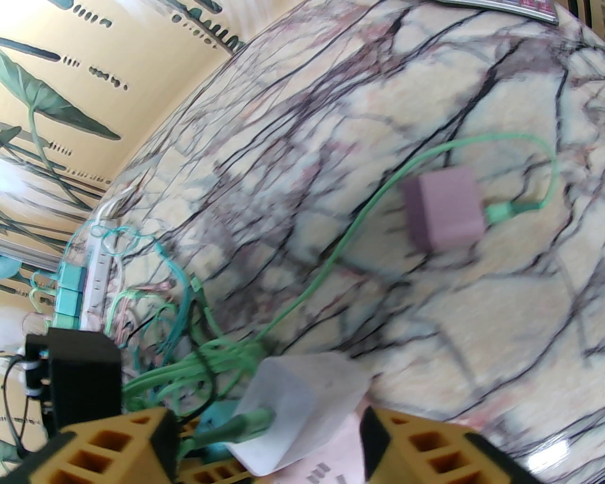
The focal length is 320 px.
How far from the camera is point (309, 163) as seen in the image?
0.833ft

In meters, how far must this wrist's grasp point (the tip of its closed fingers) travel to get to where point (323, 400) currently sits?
0.034

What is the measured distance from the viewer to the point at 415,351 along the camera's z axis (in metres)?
0.165

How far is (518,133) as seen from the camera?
146 millimetres

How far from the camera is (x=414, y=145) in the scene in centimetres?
19.7

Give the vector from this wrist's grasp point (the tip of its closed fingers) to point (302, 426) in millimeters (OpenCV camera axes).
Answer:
(10, 24, 23)

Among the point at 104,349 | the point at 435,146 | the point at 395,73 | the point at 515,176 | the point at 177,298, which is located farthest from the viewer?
the point at 177,298

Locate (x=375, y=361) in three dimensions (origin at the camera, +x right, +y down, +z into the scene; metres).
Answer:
(0.063, 0.072, 0.178)

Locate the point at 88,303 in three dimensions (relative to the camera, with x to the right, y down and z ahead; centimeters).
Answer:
(-28.9, 9.0, 42.7)

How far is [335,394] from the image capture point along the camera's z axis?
122mm

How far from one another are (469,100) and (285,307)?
20.7 cm

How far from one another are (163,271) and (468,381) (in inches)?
12.61

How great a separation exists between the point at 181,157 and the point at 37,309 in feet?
2.284

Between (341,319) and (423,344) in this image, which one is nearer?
(423,344)

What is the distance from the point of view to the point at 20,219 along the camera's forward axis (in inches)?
23.94

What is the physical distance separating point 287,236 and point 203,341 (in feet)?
0.407

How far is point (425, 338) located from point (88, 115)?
577mm

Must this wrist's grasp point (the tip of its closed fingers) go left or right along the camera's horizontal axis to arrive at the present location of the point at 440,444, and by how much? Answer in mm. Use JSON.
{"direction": "right", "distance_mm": 41}

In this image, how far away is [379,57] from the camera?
0.767ft

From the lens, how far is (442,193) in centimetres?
15.2

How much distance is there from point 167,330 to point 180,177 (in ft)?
0.612

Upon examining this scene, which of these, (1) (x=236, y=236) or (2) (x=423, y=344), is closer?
(2) (x=423, y=344)

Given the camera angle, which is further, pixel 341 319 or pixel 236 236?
pixel 236 236

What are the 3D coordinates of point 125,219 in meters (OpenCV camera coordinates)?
(-0.235, -0.041, 0.467)

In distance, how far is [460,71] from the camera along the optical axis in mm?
181

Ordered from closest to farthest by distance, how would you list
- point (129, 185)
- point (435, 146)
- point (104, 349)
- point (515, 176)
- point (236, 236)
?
point (104, 349) < point (515, 176) < point (435, 146) < point (236, 236) < point (129, 185)

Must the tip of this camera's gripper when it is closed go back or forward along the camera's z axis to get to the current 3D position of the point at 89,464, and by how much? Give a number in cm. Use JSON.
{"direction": "back", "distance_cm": 3.8}
